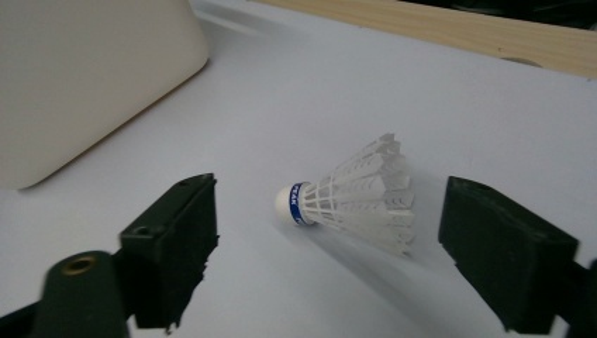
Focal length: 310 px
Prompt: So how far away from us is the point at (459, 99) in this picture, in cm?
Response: 22.5 cm

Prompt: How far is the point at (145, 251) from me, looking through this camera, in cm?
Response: 6.4 cm

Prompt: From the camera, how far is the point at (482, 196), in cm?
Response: 8.3 cm

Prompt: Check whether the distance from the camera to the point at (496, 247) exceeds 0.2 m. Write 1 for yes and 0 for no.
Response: 0

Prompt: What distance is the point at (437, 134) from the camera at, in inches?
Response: 8.3 in

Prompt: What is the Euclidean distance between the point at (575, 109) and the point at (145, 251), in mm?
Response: 255 mm

